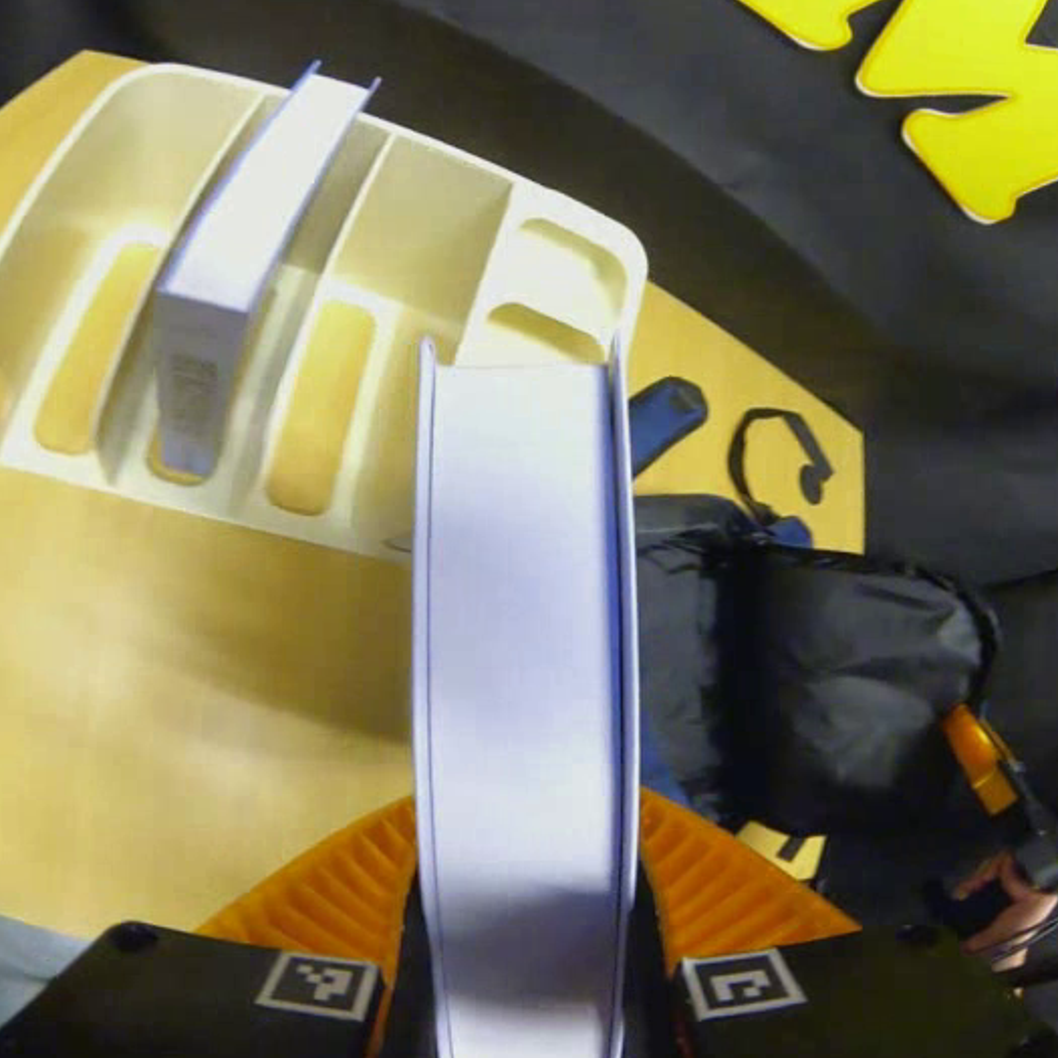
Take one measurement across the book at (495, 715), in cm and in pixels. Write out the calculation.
True span ≈ 3.7 cm
Edge pixels: (411, 717), (637, 712)
Span in the image = √((637 - 411)² + (717 - 712)²) = 226 px
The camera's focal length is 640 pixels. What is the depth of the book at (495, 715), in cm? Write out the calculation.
Distance = focal length · true span / span in the image = 640 · 3.7 / 226 = 10.5 cm
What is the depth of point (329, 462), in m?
0.389
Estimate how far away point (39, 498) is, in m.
0.279
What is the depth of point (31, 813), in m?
0.242
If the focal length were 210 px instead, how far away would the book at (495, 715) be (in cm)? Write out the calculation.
Distance = focal length · true span / span in the image = 210 · 3.7 / 226 = 3.4 cm
